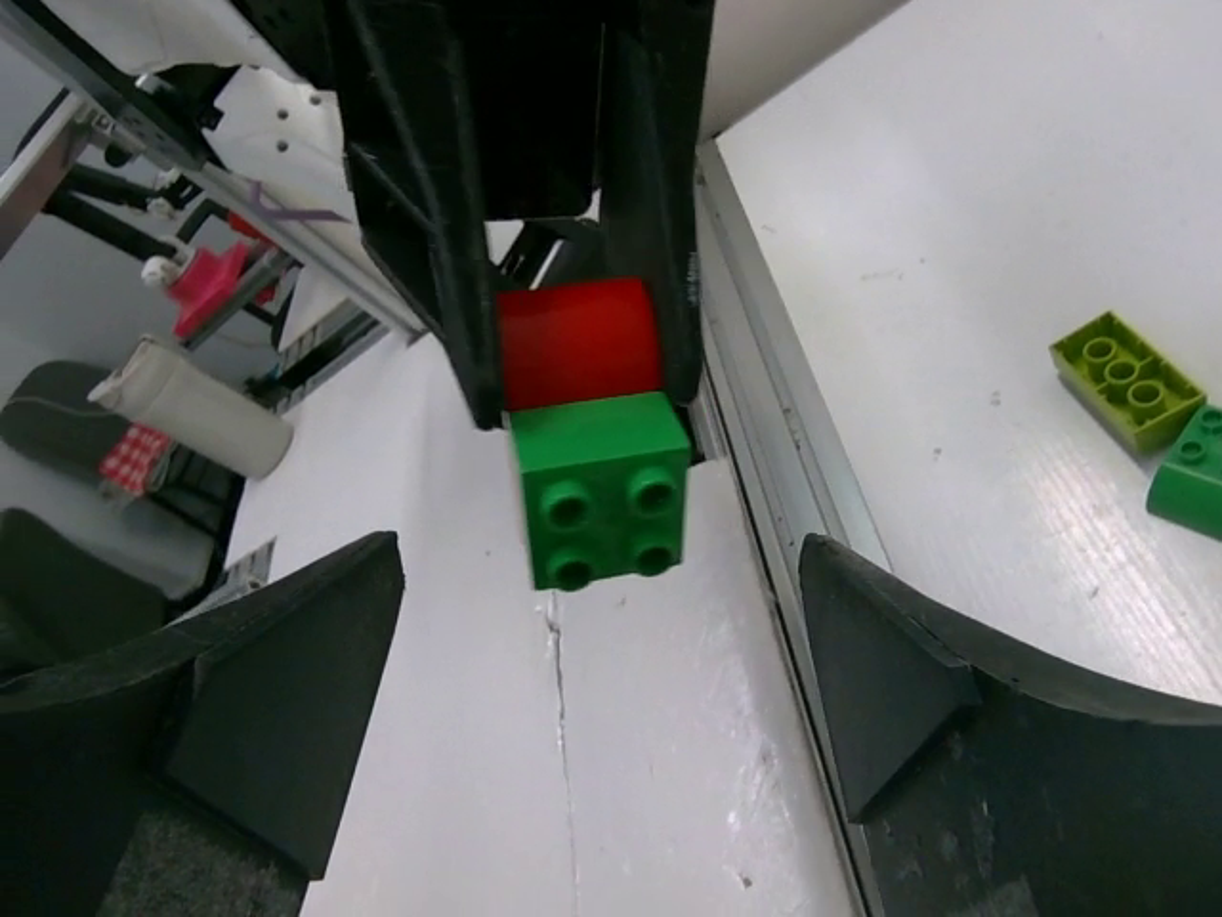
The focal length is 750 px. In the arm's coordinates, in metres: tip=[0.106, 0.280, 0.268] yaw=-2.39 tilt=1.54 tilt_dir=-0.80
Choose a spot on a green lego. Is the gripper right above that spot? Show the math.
Green lego: pixel (600, 463)
Going straight down, the gripper lands at: (598, 549)
Gap right in the image ≈ 0.015 m
Gap up in the image ≈ 0.002 m
Image right, in the arm's axes = (cos(yaw), sin(yaw)) = (cos(-2.39), sin(-2.39)) = (-0.731, -0.683)
Image up, in the arm's axes = (-sin(yaw), cos(yaw)) = (0.683, -0.731)
Move = gap right · image right + gap up · image up = 0.015 · (-0.731, -0.683) + 0.002 · (0.683, -0.731) = (-0.010, -0.012) m
New position = tip + move = (0.106, 0.280) + (-0.010, -0.012) = (0.096, 0.268) m
Distance to move = √((-0.010)² + (-0.012)²) = 0.016 m
Lined up (within 0.02 m)? 0.016 < 0.02, so yes
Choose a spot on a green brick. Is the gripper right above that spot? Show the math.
Green brick: pixel (1186, 491)
Going straight down, the gripper lands at: (598, 549)
Gap right in the image ≈ 0.124 m
Gap up in the image ≈ 0.099 m
Image right, in the arm's axes = (cos(yaw), sin(yaw)) = (cos(-2.39), sin(-2.39)) = (-0.731, -0.683)
Image up, in the arm's axes = (-sin(yaw), cos(yaw)) = (0.683, -0.731)
Move = gap right · image right + gap up · image up = 0.124 · (-0.731, -0.683) + 0.099 · (0.683, -0.731) = (-0.023, -0.157) m
New position = tip + move = (0.106, 0.280) + (-0.023, -0.157) = (0.083, 0.123) m
Distance to move = √((-0.023)² + (-0.157)²) = 0.159 m
Lined up (within 0.02 m)? 0.159 ≥ 0.02, so no
